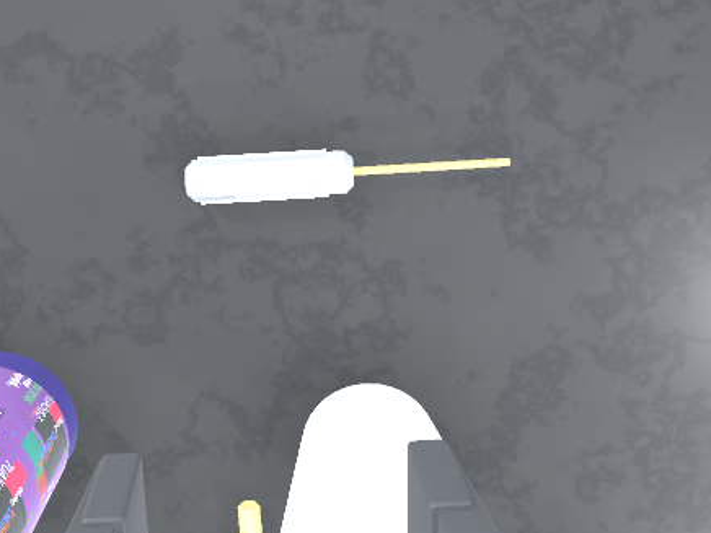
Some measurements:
depth reading for the cup at (343, 488) (cm) = 28.2
viewer distance to the point at (416, 62) (cm) = 33.6
farthest of the point at (406, 160) and the point at (600, 520) = point at (600, 520)
camera distance difference the point at (586, 481) vs the point at (305, 196) (cm) = 5.7
line length the screwdriver at (292, 175) to the point at (600, 520) (cm) = 20.7
